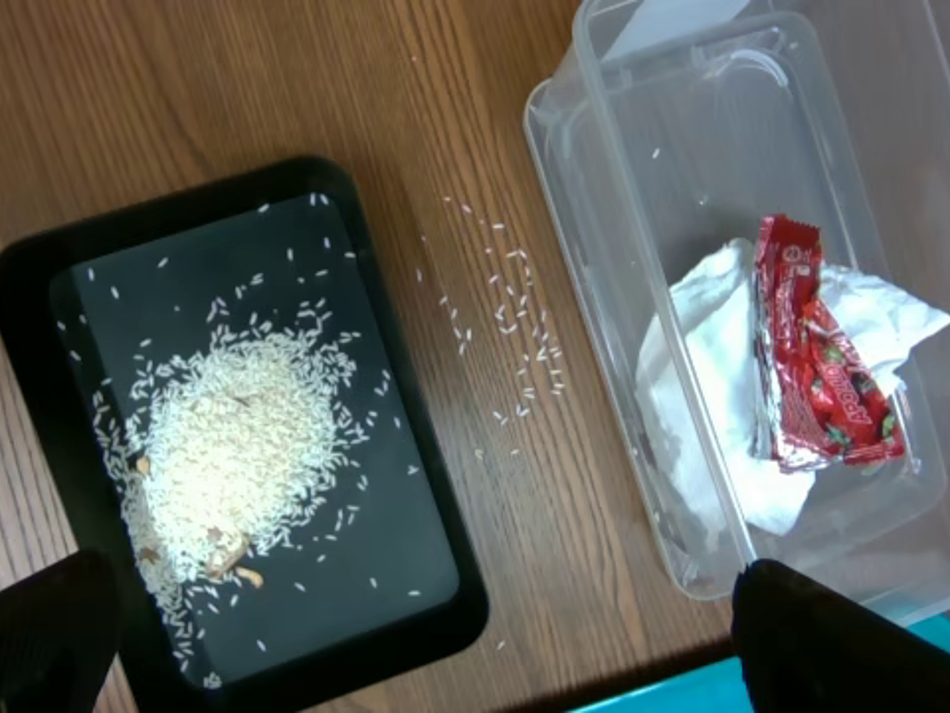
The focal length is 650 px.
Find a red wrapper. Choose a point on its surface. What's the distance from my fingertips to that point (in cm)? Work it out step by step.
Where the fingertips would meet: at (425, 587), depth ≈ 9.5 cm
Red wrapper: at (816, 347), depth ≈ 33.3 cm
Ahead = object depth - fingertip depth = 33.3 - 9.5 = 23.8 cm
Right of the fingertips ≈ 20.1 cm
Down from the fingertips ≈ -4.0 cm
Straight-line distance = sqrt(ahead^2 + right^2 + down^2) = sqrt(23.8^2 + 20.1^2 + (-4.0)^2) = 31.4 cm
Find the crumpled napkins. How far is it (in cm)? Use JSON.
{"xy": [723, 357], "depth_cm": 34.9}
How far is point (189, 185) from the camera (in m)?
0.356
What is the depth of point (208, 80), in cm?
35.6
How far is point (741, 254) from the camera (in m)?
0.341
